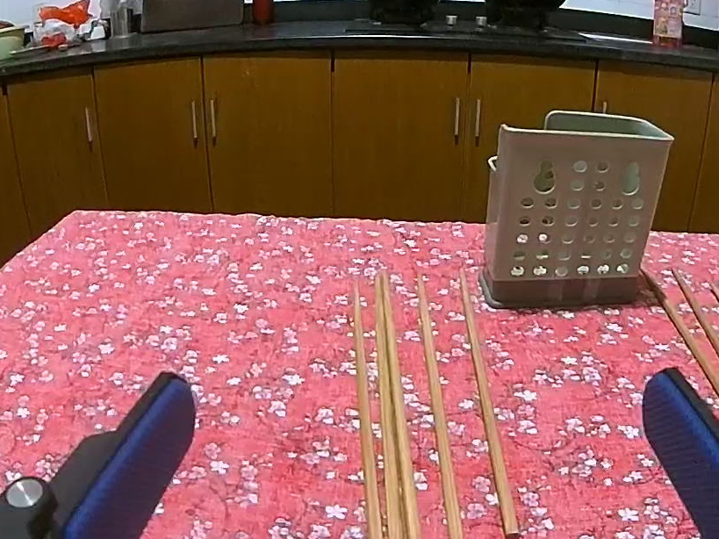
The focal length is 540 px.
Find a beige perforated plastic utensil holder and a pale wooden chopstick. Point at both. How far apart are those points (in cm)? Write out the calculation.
Beige perforated plastic utensil holder: at (572, 188), depth ~ 37.8 cm
Pale wooden chopstick: at (363, 382), depth ~ 32.1 cm
Offset across the image ~ 19.0 cm
Depth offset = 37.8 - 32.1 = 5.7 cm
Distance = sqrt(offset across the image**2 + depth offset**2) = sqrt(19.0**2 + 5.7**2) = 19.8 cm
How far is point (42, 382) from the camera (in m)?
0.285
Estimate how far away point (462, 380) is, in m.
0.332
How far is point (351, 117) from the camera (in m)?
1.477
